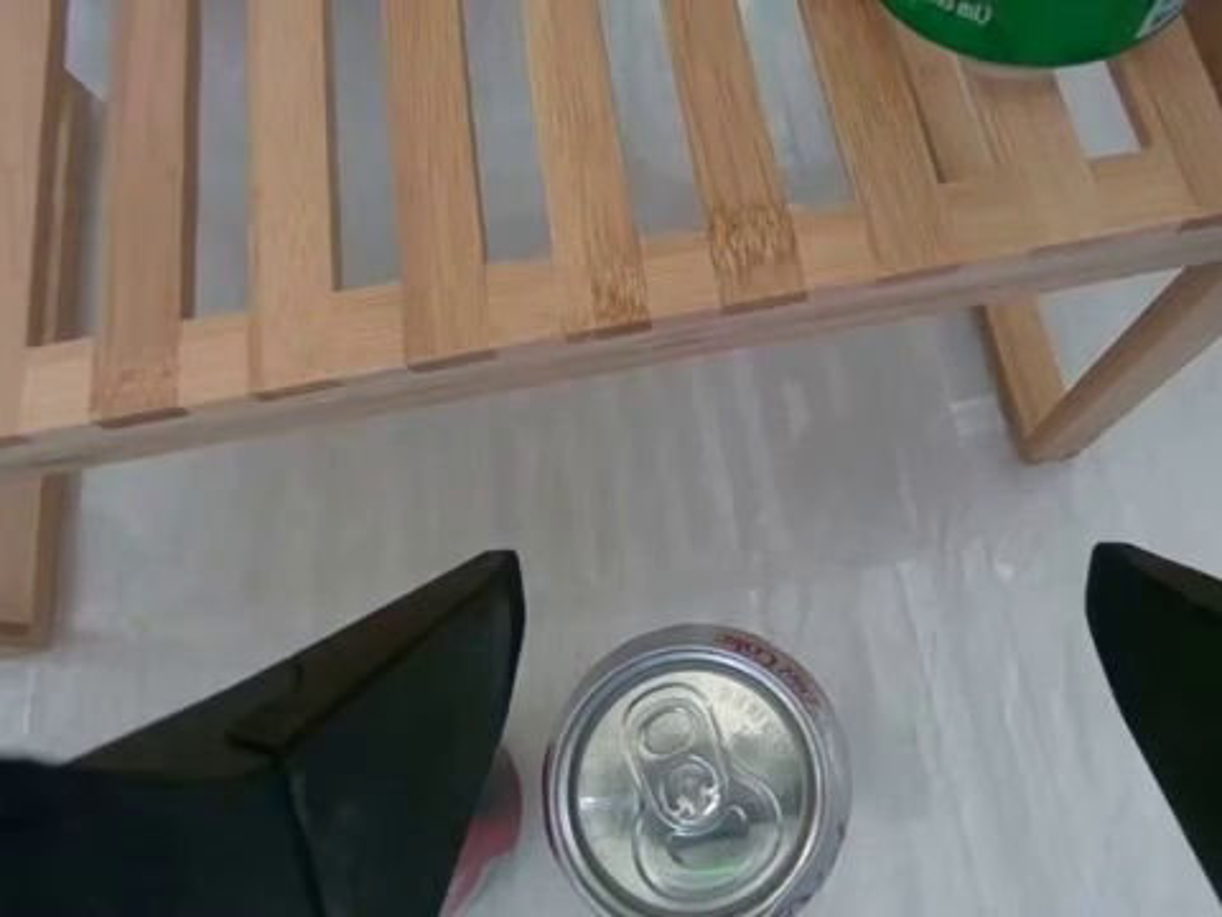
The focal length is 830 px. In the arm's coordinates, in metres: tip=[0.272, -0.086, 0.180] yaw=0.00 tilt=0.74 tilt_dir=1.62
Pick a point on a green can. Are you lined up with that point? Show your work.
Green can: pixel (1070, 42)
Where the gripper would land if lowered straight down: (793, 661)
Error right in the image: about 0.048 m
Error up in the image: about 0.095 m
Image right, in the arm's axes = (cos(yaw), sin(yaw)) = (cos(0.00), sin(0.00)) = (1.000, 0.000)
Image up, in the arm's axes = (-sin(yaw), cos(yaw)) = (0.000, 1.000)
Move = error right * image right + error up * image up = 0.048 * (1.000, 0.000) + 0.095 * (0.000, 1.000) = (0.048, 0.095) m
New position = tip + move = (0.272, -0.086) + (0.048, 0.095) = (0.320, 0.009) m
Length of the move = sqrt(0.048^2 + 0.095^2) = 0.106 m
Lined up (within 0.02 m)? 0.106 >= 0.02, so no
